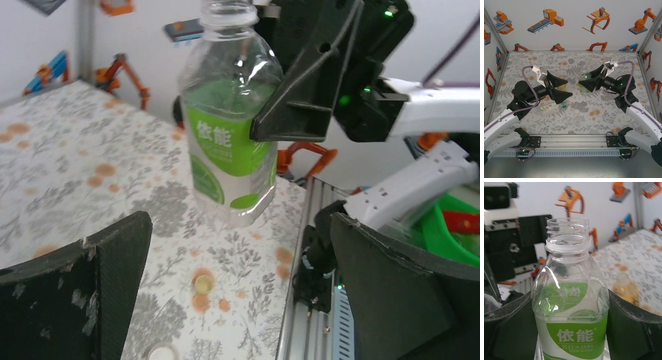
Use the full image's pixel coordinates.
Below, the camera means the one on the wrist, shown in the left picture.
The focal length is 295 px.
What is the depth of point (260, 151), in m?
0.193
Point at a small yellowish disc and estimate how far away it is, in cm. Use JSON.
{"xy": [202, 283], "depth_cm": 48.7}
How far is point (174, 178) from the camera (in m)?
0.652
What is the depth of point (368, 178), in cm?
80.9
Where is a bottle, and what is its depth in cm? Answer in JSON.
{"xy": [229, 142], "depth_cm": 18.0}
